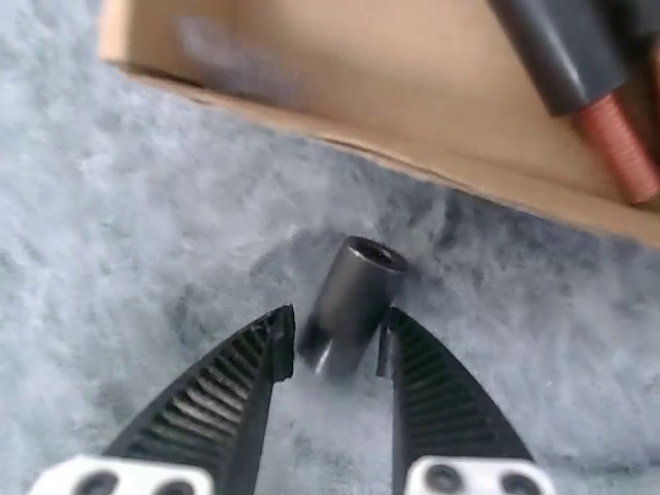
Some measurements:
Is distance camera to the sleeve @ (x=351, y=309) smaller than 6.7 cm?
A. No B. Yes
A
